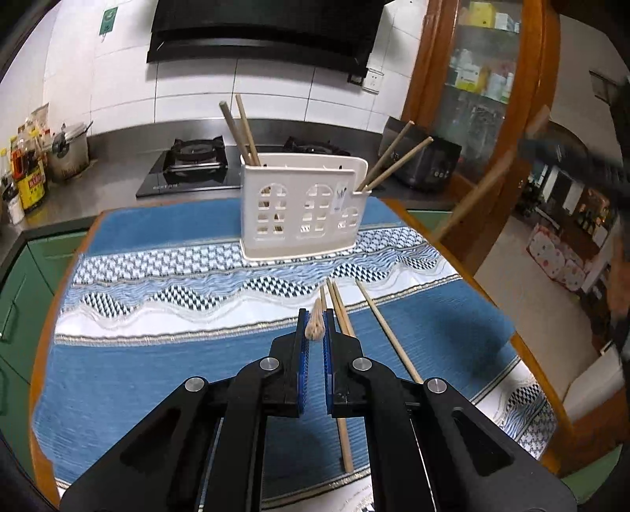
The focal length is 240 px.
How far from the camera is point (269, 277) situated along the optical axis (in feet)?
1.08

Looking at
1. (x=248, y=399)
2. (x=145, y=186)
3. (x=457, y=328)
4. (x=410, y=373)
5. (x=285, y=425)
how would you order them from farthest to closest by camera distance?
(x=145, y=186) > (x=457, y=328) > (x=410, y=373) > (x=285, y=425) > (x=248, y=399)

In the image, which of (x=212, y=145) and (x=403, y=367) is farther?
(x=212, y=145)

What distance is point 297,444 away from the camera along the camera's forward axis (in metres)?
0.17

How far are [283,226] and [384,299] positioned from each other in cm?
17.6

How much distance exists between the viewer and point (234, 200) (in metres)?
0.49

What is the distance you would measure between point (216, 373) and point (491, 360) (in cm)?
37.0

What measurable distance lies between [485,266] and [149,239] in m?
2.57

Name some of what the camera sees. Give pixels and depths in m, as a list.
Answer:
- holder (303, 209): 0.325 m
- single stick (388, 334): 0.285 m
- blue cloth (157, 377): 0.185 m

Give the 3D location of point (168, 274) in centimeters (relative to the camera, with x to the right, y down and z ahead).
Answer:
(-20.9, 2.8, 29.4)

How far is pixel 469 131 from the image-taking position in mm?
811

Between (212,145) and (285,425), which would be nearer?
(285,425)

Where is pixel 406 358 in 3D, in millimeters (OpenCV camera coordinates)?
(106, 123, 257)

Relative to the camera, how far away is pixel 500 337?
300mm

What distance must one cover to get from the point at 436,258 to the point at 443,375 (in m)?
0.25

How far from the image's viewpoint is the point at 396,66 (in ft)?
2.91

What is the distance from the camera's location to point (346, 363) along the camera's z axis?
0.08m

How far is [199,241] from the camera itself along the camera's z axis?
0.37 metres
